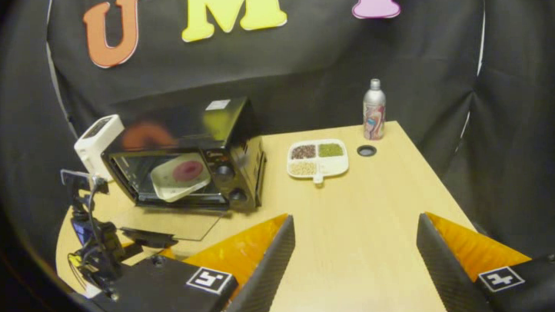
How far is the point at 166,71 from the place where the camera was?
75.9cm

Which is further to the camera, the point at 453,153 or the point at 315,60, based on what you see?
the point at 453,153

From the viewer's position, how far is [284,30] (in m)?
0.675

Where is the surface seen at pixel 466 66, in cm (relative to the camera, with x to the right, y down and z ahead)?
(70.5, -38.1, 66.2)

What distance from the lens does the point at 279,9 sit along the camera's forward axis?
0.638m

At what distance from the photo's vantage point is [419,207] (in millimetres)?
429

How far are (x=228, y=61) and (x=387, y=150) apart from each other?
58.8 centimetres

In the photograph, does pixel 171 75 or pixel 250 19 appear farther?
pixel 171 75

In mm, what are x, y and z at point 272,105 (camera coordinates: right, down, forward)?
(-21, -193, 829)

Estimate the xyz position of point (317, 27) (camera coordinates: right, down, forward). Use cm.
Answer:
(10.1, -45.3, 66.0)

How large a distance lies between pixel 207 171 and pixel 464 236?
53.4 cm

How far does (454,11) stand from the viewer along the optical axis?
1.782ft

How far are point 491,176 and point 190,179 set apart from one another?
1.036 meters

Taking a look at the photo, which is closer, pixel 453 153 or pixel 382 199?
pixel 382 199

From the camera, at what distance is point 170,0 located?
613mm

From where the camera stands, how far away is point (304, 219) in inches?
19.10

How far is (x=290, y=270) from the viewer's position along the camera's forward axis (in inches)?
15.26

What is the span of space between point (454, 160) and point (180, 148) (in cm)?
111.0

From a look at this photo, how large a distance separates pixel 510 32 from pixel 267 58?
846mm

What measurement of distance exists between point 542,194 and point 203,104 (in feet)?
3.545

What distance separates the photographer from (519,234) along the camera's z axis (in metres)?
0.534
